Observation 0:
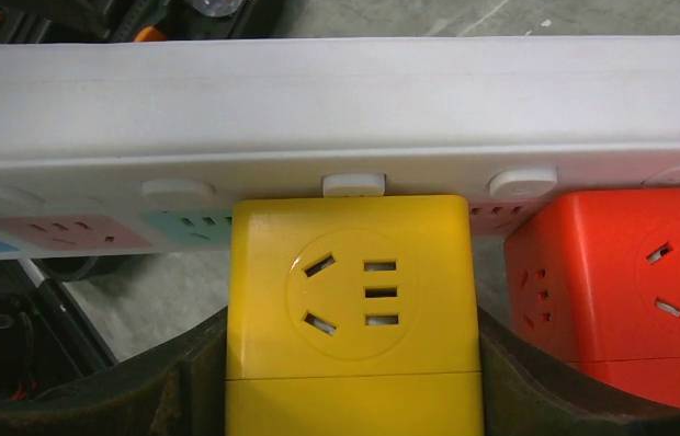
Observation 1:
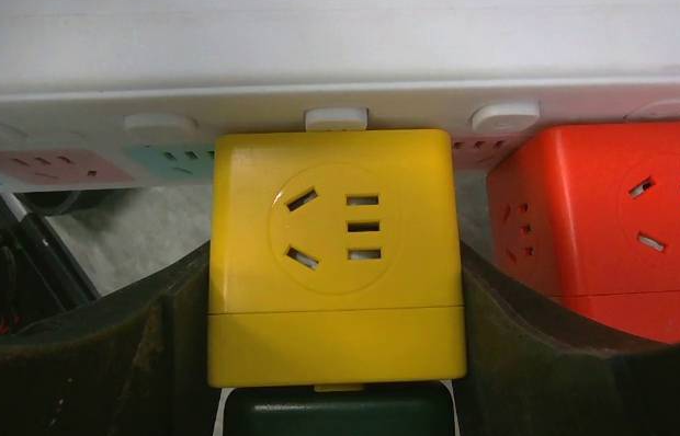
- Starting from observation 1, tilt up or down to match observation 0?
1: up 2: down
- 1
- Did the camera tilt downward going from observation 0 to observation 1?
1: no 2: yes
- 2
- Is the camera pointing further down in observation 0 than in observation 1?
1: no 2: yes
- 1
